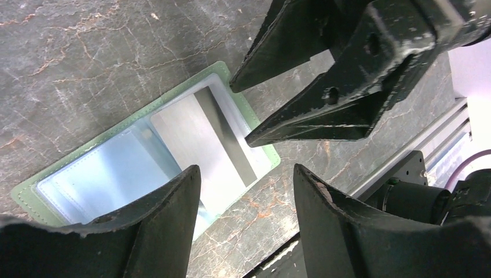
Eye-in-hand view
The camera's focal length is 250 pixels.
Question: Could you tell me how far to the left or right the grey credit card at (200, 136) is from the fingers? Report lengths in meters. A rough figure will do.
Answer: 0.03 to the left

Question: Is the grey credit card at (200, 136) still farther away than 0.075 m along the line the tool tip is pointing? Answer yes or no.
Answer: No.

